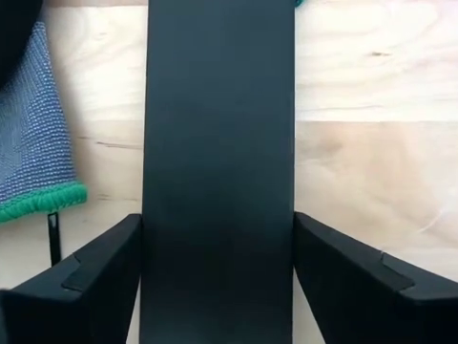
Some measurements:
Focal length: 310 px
1. If the photo were cut vertically halfway between the green hem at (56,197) and the black bar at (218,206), would the green hem be on the right or left piece?
left
2. Is the black bar the wrong answer to 'which is more to the left in this image, the black bar or the green hem?'
yes
